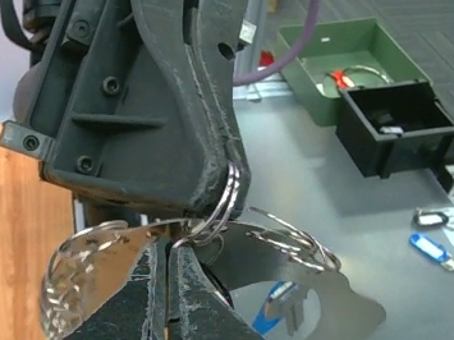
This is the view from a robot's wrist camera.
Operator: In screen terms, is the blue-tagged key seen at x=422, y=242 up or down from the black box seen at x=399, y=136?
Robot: Down
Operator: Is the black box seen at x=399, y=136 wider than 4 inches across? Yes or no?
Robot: Yes
